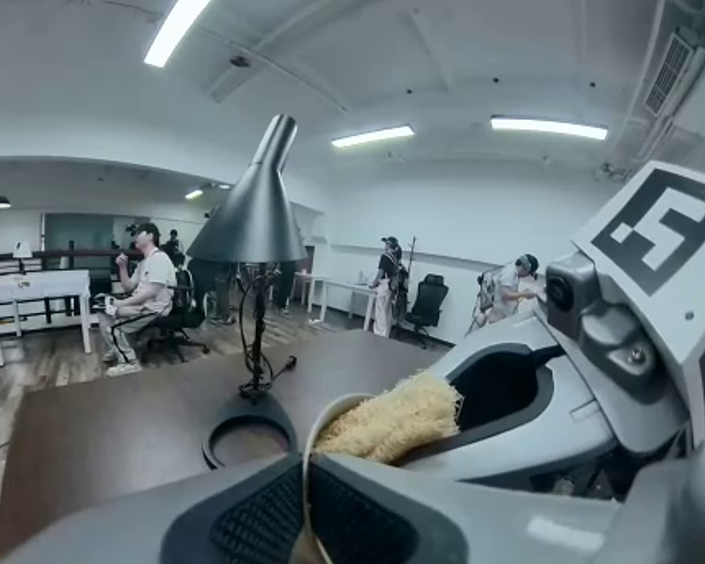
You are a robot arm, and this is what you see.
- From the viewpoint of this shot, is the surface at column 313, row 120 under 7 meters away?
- yes
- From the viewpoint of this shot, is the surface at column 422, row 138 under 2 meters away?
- no
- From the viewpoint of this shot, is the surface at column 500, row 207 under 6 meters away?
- yes
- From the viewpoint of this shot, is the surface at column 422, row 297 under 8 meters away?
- yes
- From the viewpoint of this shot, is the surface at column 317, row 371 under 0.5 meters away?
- no
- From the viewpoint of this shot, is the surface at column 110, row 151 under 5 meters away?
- yes
